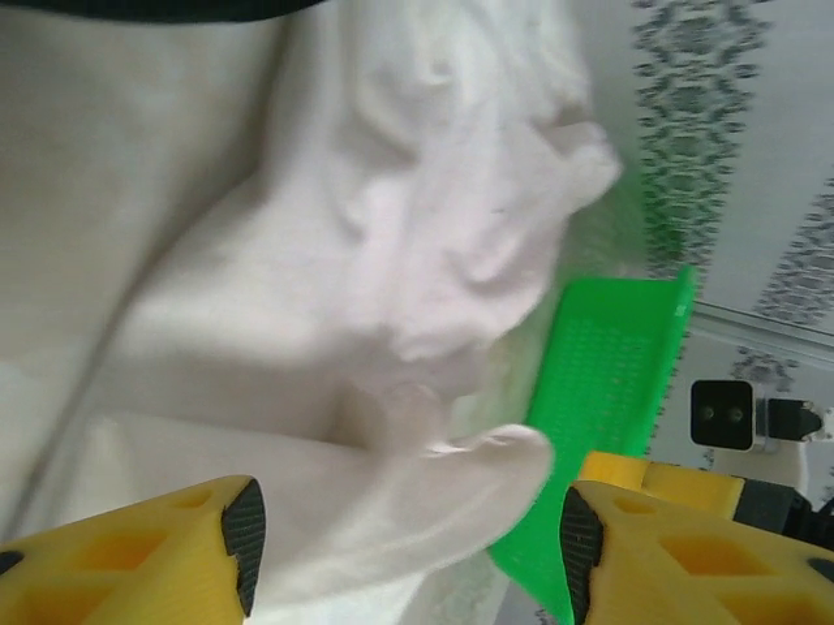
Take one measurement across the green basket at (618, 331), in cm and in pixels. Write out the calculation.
Physical size ≈ 30.5 cm
Opposite edges: (533, 597), (634, 280)
Size in the image = √((634 − 533)² + (597 − 280)²) = 333 px
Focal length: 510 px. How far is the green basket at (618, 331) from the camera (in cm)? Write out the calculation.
Depth = focal length × physical size ÷ size in the image = 510 × 30.5 ÷ 333 = 46.7 cm
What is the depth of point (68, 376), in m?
0.121
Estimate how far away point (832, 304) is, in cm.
56.6
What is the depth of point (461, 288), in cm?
26.2
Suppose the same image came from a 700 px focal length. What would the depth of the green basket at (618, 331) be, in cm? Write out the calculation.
Depth = focal length × physical size ÷ size in the image = 700 × 30.5 ÷ 333 = 64.1 cm
